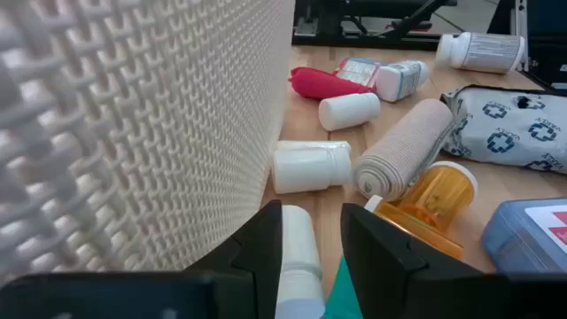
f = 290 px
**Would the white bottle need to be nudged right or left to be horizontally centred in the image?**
left

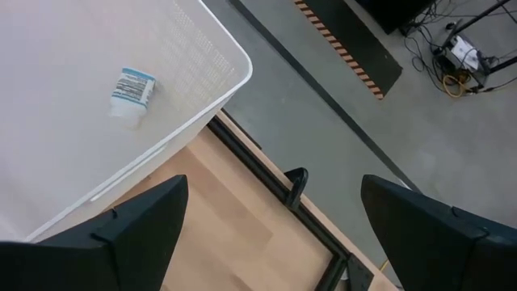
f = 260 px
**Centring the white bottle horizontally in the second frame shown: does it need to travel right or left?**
right

